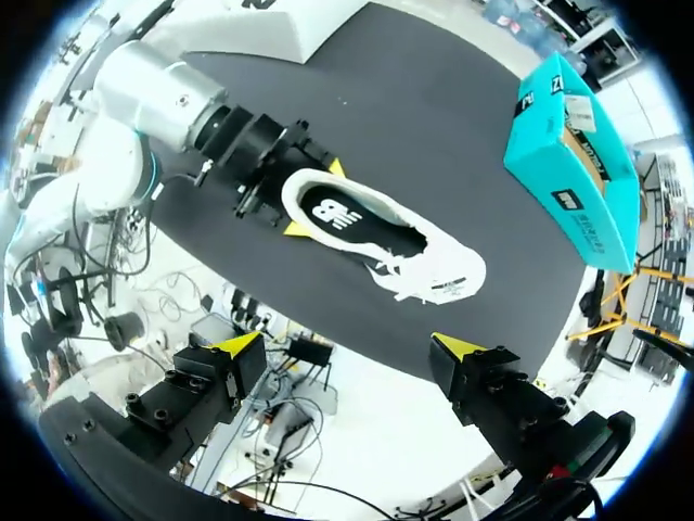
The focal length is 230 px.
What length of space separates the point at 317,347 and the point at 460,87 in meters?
1.085

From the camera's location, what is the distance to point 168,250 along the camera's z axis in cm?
109.7

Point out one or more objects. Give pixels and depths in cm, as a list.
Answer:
- insole [359, 221]: 29.8 cm

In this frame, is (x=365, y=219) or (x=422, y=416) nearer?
(x=365, y=219)

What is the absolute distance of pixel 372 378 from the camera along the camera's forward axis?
1.143 m

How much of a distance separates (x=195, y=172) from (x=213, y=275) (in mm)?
953

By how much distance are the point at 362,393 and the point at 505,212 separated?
122.3 centimetres

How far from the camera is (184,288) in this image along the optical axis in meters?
1.117

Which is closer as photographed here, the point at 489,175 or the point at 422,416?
the point at 489,175

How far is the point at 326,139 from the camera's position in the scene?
32.2 centimetres

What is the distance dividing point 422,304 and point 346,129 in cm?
30.0

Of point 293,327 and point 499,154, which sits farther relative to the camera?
point 293,327

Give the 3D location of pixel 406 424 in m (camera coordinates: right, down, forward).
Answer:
(0.381, 1.127, 1.197)

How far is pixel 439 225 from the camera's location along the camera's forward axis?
0.335 m

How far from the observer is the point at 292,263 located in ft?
1.112

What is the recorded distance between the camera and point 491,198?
332mm

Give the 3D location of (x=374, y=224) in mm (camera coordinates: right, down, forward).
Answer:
(34, -42, 300)

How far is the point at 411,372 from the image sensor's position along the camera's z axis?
36.0 centimetres
